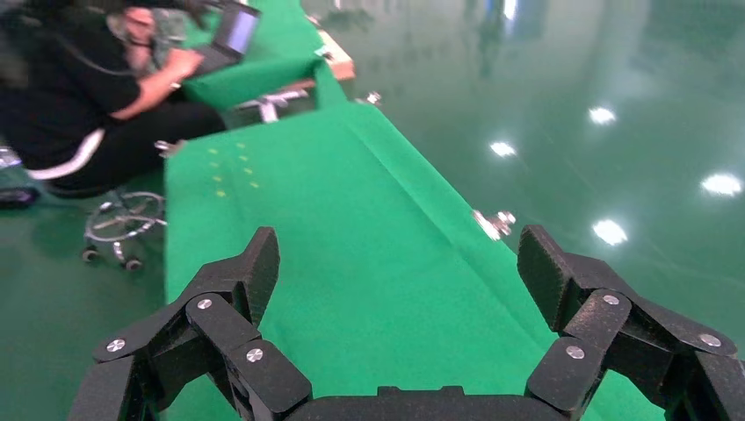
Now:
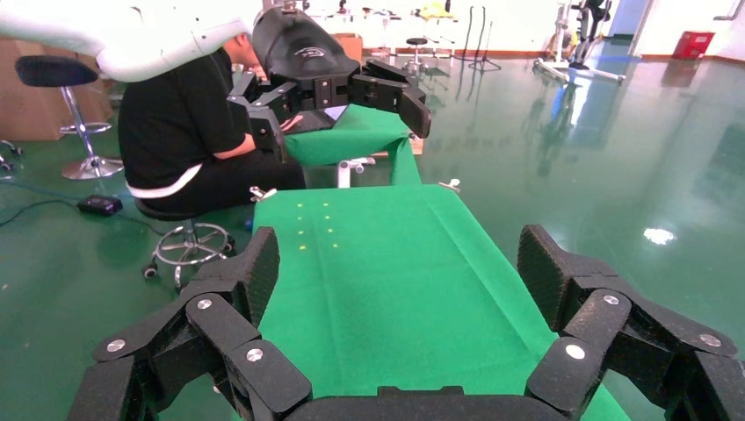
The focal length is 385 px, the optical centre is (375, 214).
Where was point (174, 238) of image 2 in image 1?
[106, 215]
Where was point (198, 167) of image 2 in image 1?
[99, 132]
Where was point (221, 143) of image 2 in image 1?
[115, 100]
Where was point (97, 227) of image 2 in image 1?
[21, 221]
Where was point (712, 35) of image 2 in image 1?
out of view
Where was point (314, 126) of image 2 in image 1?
[220, 64]
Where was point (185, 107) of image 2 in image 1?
[59, 66]
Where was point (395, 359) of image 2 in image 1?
[322, 284]
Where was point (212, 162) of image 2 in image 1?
[114, 125]
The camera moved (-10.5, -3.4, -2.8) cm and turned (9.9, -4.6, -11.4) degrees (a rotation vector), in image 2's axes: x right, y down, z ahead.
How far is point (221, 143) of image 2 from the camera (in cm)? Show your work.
Match in image 1: (115, 100)
Lens distortion: small
Without the rotation = (115, 100) rotated by (-9.9, 4.6, 11.4) degrees = (186, 131)
Disparity in x = 186 − 221 = -35 px
Pixels from centre = 186 − 375 = -189 px
Depth = (focal length × move right − pixels from centre × move ahead) / disparity = (385 × (-10.5) − (-189) × (-2.8)) / (-35) = (-4042.5 − 529.2) / (-35) = -4571.7 / (-35) = 130.6 cm
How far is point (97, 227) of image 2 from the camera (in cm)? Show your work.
Match in image 1: (21, 221)
Lens distortion: small
Without the rotation = (21, 221) rotated by (-9.9, 4.6, 11.4) degrees = (72, 222)
Disparity in x = 72 − 97 = -25 px
Pixels from centre = 72 − 375 = -303 px
Depth = (focal length × move right − pixels from centre × move ahead) / disparity = (385 × (-10.5) − (-303) × (-2.8)) / (-25) = (-4042.5 − 848.4) / (-25) = -4890.9 / (-25) = 195.6 cm
